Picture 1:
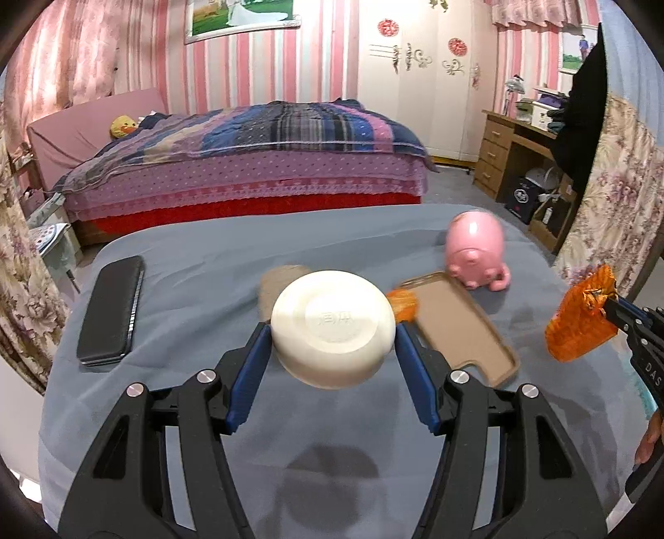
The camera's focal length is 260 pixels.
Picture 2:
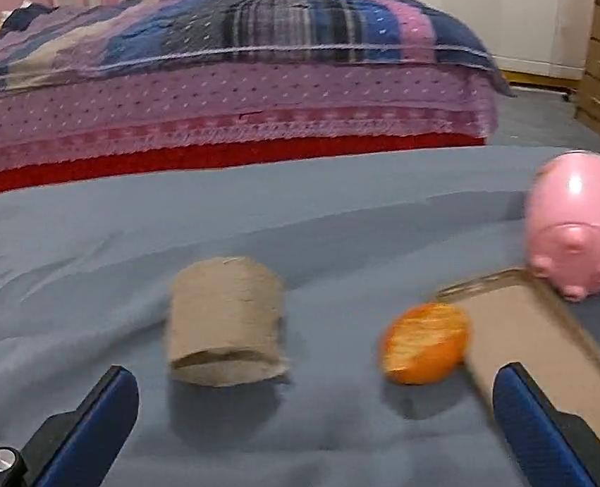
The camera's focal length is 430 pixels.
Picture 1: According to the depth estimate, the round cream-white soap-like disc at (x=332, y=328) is 0.107 meters from the camera.
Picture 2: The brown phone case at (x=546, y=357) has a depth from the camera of 0.194 meters.
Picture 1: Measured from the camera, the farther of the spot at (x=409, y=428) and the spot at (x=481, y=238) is the spot at (x=481, y=238).
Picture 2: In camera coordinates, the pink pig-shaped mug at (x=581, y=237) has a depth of 0.200 meters.
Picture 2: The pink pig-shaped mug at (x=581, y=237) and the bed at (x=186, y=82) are 0.979 meters apart.
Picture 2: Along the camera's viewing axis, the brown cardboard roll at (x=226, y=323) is 0.183 meters out.
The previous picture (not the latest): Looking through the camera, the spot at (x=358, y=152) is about 1.001 meters away.
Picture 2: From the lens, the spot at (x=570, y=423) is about 0.074 meters away.
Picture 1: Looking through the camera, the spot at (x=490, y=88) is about 1.867 meters away.
